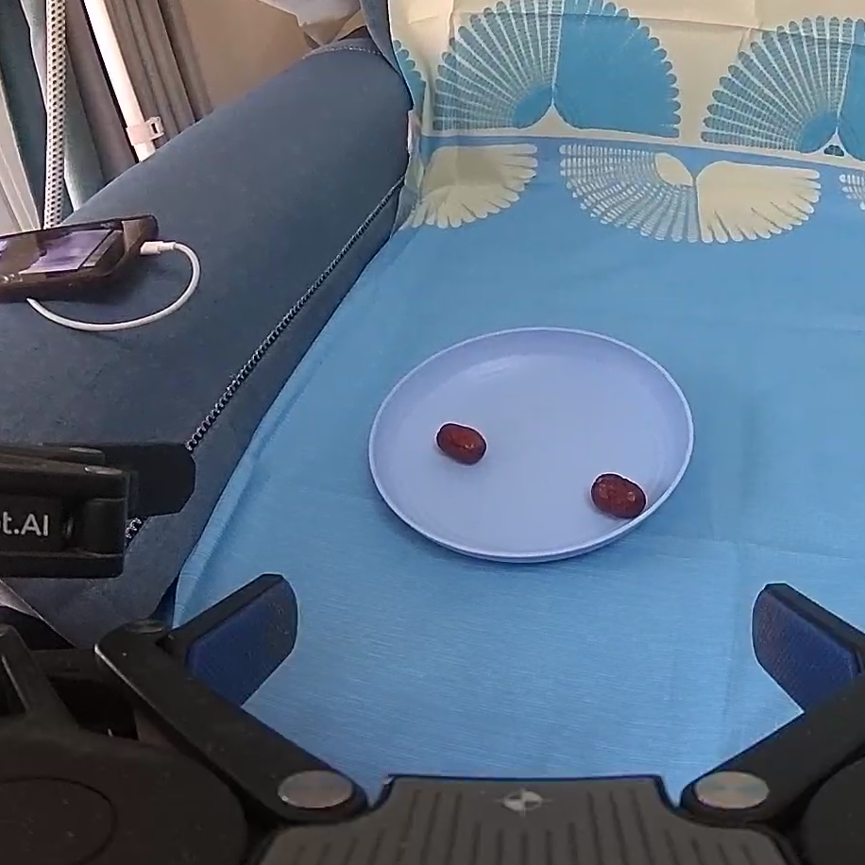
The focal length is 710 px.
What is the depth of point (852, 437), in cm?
43.0
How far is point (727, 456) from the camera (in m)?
0.433
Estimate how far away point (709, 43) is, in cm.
63.6
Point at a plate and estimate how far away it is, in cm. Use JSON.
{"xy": [566, 406], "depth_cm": 46.9}
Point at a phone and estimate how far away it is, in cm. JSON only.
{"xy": [61, 262], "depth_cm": 36.6}
